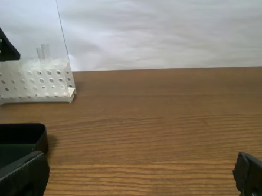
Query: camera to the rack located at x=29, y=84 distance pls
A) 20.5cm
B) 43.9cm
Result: B
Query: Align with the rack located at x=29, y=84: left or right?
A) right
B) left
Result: B
